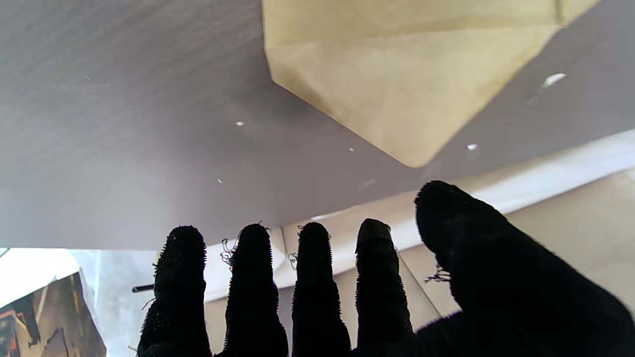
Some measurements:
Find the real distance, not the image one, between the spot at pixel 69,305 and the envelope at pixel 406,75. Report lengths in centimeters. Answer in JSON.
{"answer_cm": 250}
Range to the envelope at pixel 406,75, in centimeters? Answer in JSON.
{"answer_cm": 18}
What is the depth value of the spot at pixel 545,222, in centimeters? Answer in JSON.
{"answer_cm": 46}
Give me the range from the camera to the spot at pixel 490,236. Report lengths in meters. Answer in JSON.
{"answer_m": 0.06}
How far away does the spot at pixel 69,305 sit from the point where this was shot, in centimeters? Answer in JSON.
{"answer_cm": 178}
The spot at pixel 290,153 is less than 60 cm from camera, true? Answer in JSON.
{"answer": true}
